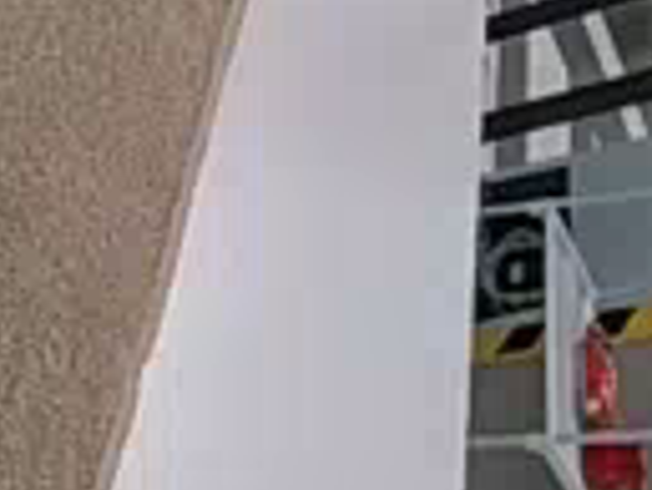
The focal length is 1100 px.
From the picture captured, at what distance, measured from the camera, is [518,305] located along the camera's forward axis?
260.0 cm

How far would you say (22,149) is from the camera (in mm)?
260

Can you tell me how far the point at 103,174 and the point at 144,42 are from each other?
0.167 ft

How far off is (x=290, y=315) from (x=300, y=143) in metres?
0.071

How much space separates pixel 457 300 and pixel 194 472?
24.0cm

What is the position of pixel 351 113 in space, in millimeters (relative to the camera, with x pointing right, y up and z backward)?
(9, 55, -458)

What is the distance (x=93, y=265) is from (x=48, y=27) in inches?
2.49

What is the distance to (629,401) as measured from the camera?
2319mm

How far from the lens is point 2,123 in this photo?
25.5cm

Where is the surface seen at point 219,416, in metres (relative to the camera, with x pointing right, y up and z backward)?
(-0.031, -0.049, -0.318)

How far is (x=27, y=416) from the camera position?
0.806 ft

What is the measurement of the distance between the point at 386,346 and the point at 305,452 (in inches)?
3.31

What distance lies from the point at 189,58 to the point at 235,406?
0.354 feet

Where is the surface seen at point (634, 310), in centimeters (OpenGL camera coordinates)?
(65.3, -13.6, -245.2)

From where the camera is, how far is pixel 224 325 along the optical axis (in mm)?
332

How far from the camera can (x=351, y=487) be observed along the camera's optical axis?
381 mm

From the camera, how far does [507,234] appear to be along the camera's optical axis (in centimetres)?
274.8

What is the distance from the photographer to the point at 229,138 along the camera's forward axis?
1.178 feet
